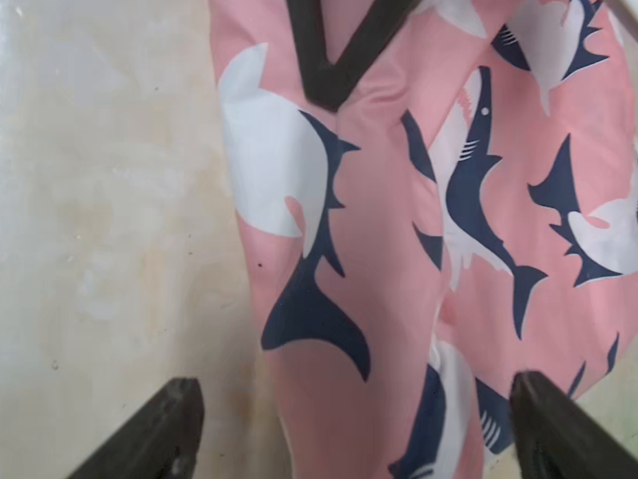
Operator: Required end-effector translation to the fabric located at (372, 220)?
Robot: Right: 0.8 cm, then up: 1.3 cm, then forward: 6.3 cm
